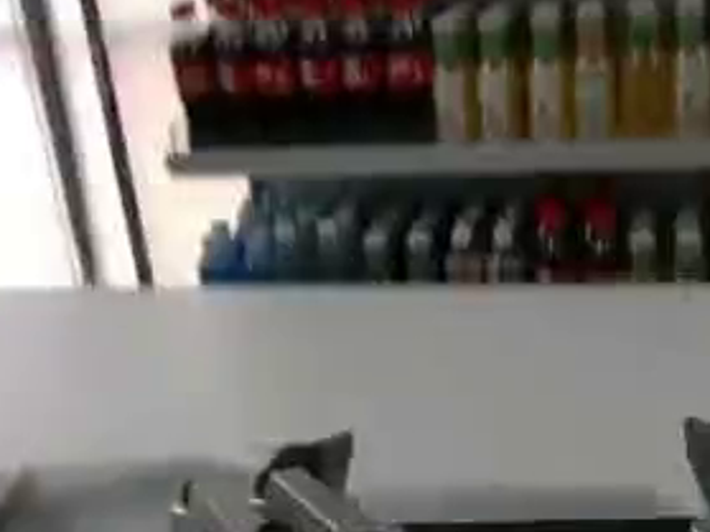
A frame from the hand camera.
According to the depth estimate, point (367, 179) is 1.6 m from the camera.
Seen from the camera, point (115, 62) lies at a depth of 2.2 m.
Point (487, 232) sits 1.4 m from the camera.
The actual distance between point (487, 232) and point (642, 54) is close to 0.4 m.
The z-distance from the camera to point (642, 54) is 1.2 m.
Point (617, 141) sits 1.2 m from the camera.
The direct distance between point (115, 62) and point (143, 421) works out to 1.9 m.
